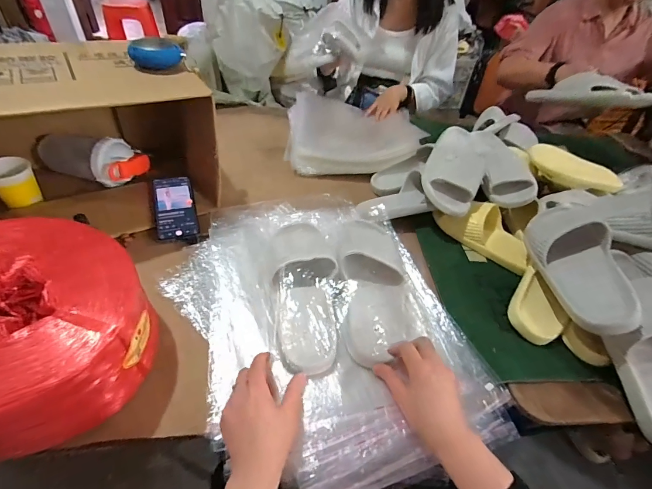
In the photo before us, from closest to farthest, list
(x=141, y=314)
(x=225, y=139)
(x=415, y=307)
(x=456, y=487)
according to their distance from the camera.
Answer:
(x=456, y=487) < (x=141, y=314) < (x=415, y=307) < (x=225, y=139)

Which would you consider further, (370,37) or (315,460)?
(370,37)

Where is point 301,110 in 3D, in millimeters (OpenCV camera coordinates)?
(-76, -422, 1075)

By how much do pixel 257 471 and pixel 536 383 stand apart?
1.340 feet

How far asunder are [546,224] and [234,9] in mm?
2385

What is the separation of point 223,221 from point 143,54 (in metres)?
0.312

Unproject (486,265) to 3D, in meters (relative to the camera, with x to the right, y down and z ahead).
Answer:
(0.322, 0.043, 0.686)

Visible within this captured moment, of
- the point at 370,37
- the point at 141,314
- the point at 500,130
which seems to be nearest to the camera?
the point at 141,314

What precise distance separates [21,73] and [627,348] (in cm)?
99.2

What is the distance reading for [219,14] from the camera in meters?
2.269

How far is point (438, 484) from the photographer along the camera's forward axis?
1.323 feet

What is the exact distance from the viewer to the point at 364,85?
129.4 cm

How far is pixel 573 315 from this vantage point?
513mm

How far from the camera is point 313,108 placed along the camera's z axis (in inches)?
43.40

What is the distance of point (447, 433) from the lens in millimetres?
402

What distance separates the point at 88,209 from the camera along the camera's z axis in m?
0.650

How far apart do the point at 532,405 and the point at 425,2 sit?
3.875 feet

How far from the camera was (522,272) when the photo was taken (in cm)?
66.0

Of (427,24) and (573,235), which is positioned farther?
(427,24)

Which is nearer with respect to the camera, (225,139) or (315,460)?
(315,460)

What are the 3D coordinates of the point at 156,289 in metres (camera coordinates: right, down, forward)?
(-0.271, 0.071, 0.546)

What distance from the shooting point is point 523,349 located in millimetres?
556

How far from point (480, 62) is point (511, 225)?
1.397m
